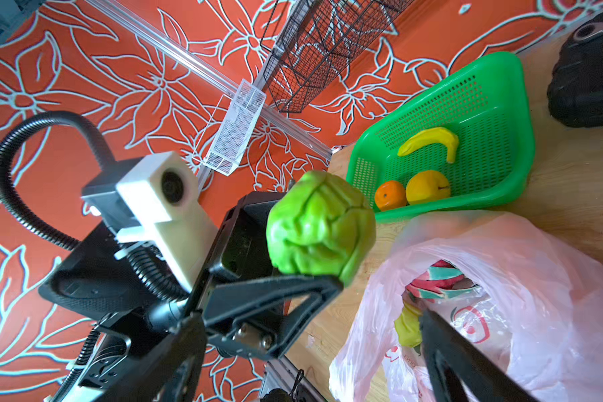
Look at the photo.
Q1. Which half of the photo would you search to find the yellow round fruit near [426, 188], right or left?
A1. right

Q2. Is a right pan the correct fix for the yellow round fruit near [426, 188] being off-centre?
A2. yes

